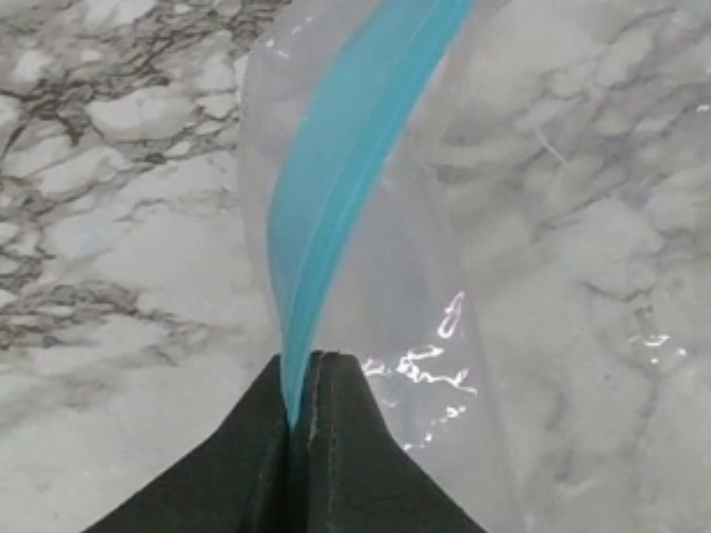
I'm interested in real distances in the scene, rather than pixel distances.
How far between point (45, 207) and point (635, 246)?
0.767ft

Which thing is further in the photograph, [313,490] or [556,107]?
[556,107]

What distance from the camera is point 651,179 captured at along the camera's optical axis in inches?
16.55

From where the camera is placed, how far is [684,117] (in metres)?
0.431

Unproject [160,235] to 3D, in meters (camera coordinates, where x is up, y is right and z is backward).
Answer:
(0.012, -0.072, -0.374)

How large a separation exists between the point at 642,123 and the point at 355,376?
330mm

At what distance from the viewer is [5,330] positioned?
1.175 feet

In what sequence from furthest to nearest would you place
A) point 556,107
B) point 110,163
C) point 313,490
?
point 556,107, point 110,163, point 313,490

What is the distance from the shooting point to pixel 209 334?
365 mm

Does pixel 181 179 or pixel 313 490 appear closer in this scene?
pixel 313 490

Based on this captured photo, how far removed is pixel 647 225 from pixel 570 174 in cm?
3.8

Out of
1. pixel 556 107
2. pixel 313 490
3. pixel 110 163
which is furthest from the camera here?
pixel 556 107

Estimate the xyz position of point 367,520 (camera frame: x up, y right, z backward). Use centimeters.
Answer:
(-2.1, 0.1, -8.5)

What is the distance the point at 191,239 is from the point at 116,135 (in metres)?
0.051

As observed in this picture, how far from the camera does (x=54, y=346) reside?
358 millimetres

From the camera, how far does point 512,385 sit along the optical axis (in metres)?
0.385

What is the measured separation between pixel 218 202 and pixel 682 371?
0.636 ft

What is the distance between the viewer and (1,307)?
1.182ft

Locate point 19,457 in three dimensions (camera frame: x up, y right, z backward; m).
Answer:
(-0.065, -0.115, -0.345)

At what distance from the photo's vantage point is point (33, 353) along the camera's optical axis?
356mm

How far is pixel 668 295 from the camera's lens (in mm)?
407

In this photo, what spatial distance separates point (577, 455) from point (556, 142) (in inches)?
5.10

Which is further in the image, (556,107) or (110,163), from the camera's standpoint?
(556,107)
